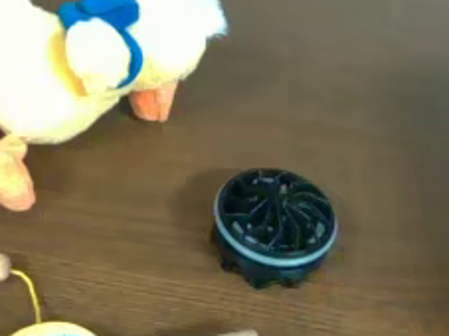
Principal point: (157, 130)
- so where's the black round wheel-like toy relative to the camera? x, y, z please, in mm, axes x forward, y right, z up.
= (266, 49, -42)
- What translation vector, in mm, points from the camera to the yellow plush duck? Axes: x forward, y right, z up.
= (280, -44, 28)
